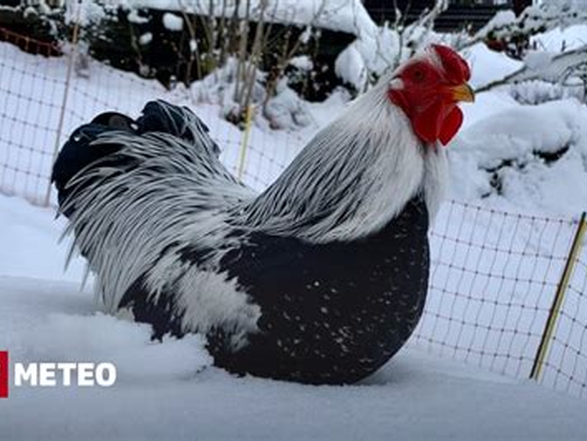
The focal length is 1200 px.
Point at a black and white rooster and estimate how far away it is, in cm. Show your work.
Position in the image: (276, 241)
Opposite edges: (77, 251), (438, 204)
Size in pixels = √((438 - 77)² + (251 - 204)²) = 364 px
True size ≈ 42.0 cm
Depth = focal length × true size / size in pixels = 1200 × 42.0 / 364 = 138.5 cm
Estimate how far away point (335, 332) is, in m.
1.330
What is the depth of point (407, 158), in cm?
136.2
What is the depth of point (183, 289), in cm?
141.0
